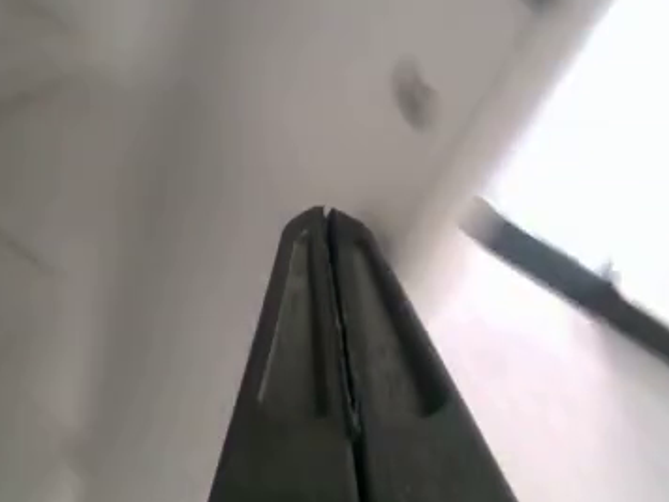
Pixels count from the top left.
The range from the camera to the spot at pixel (634, 390) is 40.7 inches.
The range from the camera to the spot at pixel (632, 435) is 38.6 inches.
The range from the camera to the spot at pixel (636, 309) is 43.9 inches.
The range from the camera to the spot at pixel (626, 307) is 44.4 inches.
The range from the camera to the spot at pixel (591, 418) is 39.6 inches.
The range from the camera to the spot at pixel (634, 314) is 44.0 inches.
In the real scene, the spot at pixel (591, 418) and the spot at pixel (634, 314) are separated by 8.8 inches, point to point.
The spot at pixel (626, 307) and the spot at pixel (636, 309) sit about 0.6 inches from each other.
